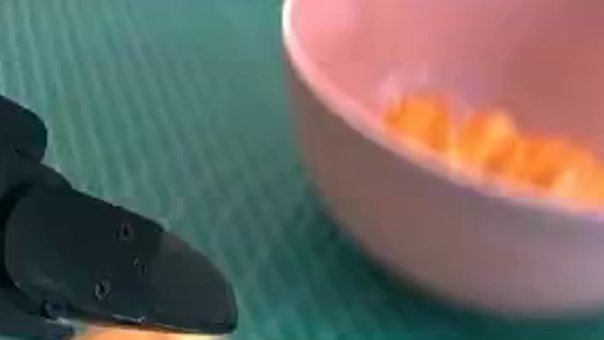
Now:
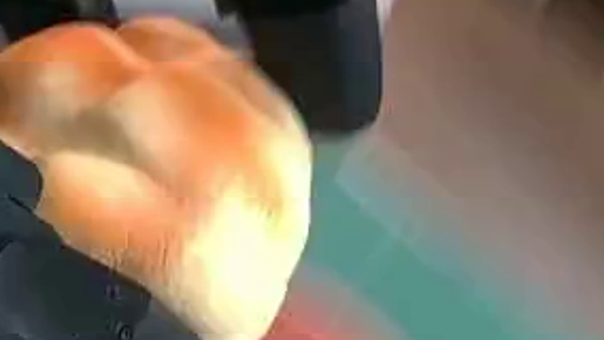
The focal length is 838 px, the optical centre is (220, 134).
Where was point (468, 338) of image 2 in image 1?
out of view
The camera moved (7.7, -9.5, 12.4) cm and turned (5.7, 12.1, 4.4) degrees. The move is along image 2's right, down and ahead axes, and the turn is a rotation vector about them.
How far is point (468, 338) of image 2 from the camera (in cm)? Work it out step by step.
In image 1: out of view, so can't triangulate
Estimated depth: about 45.3 cm
